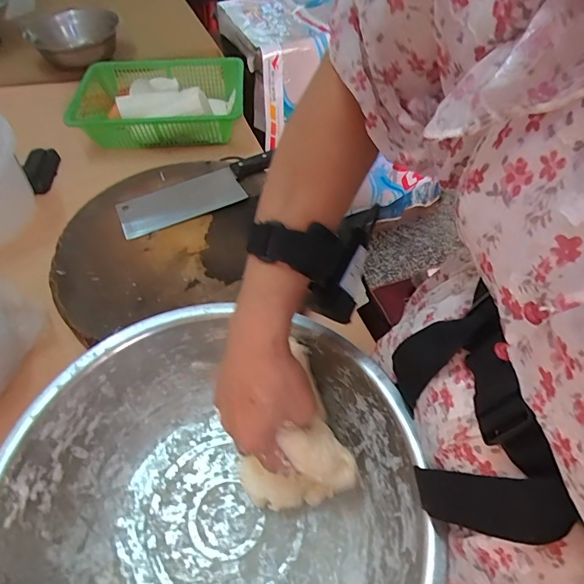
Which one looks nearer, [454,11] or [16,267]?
[454,11]

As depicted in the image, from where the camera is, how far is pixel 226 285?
0.52 metres

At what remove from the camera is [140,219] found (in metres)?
0.58

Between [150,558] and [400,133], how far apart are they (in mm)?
412

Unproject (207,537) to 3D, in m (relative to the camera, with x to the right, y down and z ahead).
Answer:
(-0.079, 0.230, 0.383)

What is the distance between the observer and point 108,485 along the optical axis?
401 mm

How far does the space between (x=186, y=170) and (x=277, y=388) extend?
18.98 inches

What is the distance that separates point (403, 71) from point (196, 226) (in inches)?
16.05

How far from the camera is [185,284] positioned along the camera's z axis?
0.52m

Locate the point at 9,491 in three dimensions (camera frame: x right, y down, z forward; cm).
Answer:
(-22.1, 15.7, 32.1)

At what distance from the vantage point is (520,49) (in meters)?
0.16

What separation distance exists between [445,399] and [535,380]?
0.09m

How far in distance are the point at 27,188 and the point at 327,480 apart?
64.9 cm

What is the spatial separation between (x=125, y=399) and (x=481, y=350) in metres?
0.34

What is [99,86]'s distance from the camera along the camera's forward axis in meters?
0.83

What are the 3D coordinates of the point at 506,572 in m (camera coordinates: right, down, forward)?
(0.115, 0.150, 0.219)

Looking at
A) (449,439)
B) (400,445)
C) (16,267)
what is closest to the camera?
(449,439)

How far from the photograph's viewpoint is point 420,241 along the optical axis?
62.77 inches

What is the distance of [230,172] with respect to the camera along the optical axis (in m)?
0.64

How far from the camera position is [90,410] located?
0.39m

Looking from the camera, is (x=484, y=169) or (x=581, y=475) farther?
(x=484, y=169)

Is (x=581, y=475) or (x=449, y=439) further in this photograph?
(x=449, y=439)

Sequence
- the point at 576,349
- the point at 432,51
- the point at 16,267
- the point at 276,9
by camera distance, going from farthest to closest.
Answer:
the point at 276,9
the point at 16,267
the point at 432,51
the point at 576,349
